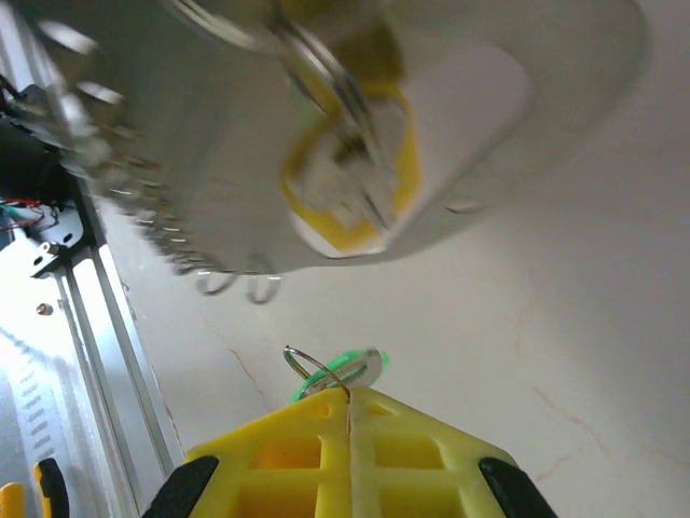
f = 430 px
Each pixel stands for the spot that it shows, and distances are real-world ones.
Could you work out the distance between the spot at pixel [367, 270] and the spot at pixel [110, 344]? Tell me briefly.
Around 21.0 centimetres.
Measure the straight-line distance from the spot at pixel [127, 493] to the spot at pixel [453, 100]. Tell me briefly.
It comes to 34.6 centimetres.
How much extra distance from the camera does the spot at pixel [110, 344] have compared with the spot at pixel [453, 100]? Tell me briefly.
Roughly 4.4 centimetres farther from the camera.
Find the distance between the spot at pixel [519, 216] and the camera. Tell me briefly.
Close to 25.1 centimetres.
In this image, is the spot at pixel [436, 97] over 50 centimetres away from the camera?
No.
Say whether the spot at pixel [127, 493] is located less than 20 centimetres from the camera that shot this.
No.
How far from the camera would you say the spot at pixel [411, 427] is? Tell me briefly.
It's 7.2 centimetres away.
